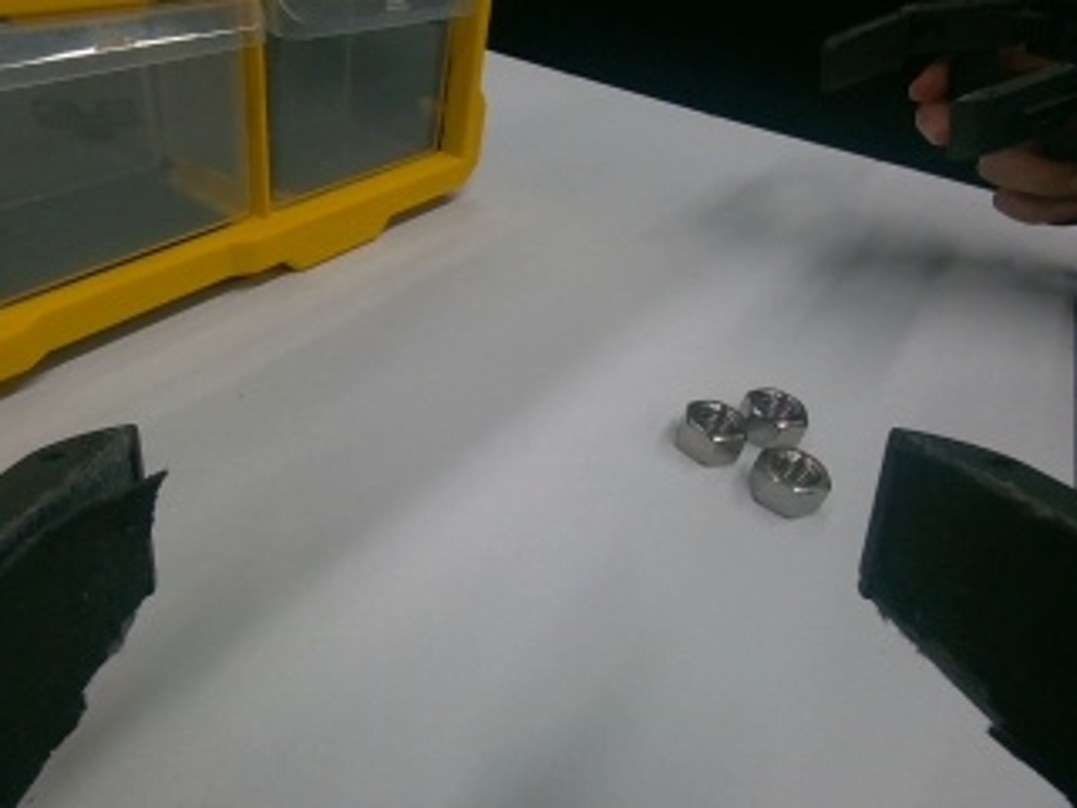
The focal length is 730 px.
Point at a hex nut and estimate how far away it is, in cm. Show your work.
Pixel: (775, 412)
Endpoints: (745, 417), (806, 417)
Apparent size = 806 - 745 = 61 px
Physical size ≈ 2.1 cm
Distance from the camera = focal length × physical size / apparent size = 730 × 2.1 / 61 = 25.1 cm
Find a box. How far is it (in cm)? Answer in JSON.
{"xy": [72, 122], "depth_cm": 22.4}
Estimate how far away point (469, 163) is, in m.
0.38
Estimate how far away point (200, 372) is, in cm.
25.8
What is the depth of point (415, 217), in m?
0.37
